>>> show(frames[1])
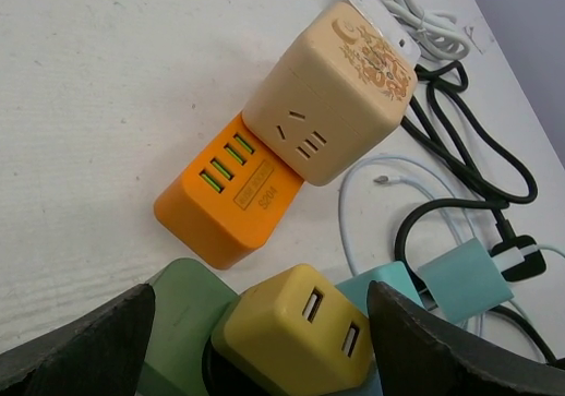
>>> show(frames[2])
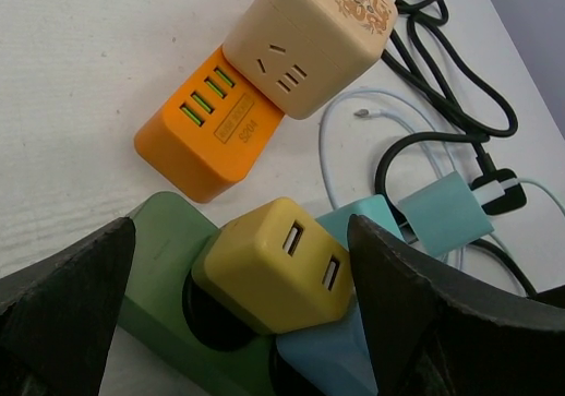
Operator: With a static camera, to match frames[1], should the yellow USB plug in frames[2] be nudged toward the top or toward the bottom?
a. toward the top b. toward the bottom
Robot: b
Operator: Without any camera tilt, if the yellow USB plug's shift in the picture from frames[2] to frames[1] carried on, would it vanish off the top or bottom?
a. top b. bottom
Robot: b
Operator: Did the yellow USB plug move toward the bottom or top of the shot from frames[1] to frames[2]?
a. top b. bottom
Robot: a
